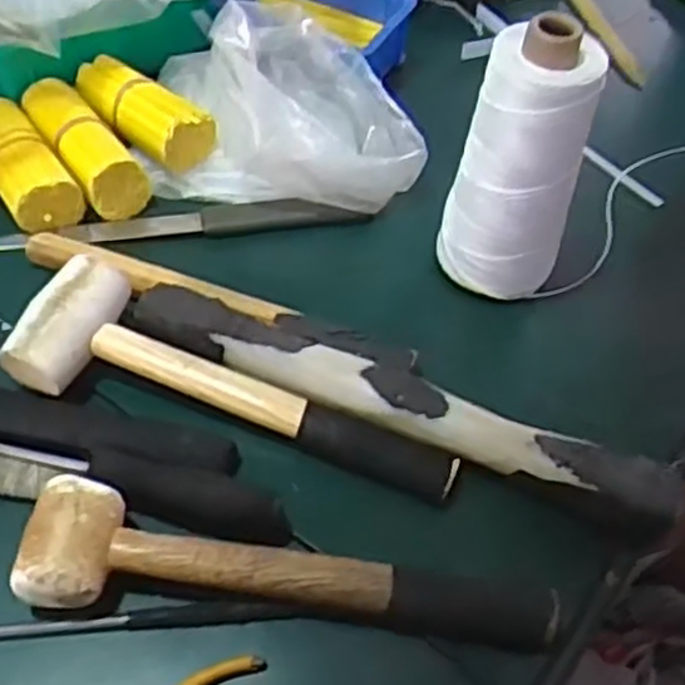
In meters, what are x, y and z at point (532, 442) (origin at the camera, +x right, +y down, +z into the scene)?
(0.102, 0.054, 0.459)

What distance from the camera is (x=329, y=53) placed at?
25.97 inches

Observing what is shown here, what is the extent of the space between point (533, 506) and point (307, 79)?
0.377 m

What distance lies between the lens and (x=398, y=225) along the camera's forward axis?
624mm

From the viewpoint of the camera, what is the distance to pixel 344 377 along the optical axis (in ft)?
1.582

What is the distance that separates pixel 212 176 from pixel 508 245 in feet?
0.722

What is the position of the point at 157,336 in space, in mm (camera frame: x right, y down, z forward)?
(-109, -3, 506)

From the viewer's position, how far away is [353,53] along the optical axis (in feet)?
2.143

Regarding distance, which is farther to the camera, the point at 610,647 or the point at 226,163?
the point at 610,647

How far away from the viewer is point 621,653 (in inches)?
36.85

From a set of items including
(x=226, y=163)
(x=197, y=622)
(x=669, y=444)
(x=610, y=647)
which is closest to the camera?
(x=197, y=622)

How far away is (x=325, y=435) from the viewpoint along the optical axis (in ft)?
1.557

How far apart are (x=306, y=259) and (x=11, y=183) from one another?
0.205m

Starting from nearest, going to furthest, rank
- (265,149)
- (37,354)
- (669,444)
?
(37,354), (669,444), (265,149)

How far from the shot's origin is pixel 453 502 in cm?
47.8

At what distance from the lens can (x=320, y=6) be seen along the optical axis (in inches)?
30.13

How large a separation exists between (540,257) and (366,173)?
0.129 meters

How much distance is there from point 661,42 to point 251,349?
563 mm

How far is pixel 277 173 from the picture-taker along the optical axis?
1.910ft

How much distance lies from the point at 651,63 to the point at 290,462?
1.828 ft

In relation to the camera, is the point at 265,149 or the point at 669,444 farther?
the point at 265,149

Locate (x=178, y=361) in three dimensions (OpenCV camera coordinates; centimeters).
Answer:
(-9.4, 1.1, 49.1)

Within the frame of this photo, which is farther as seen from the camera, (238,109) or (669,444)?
(238,109)
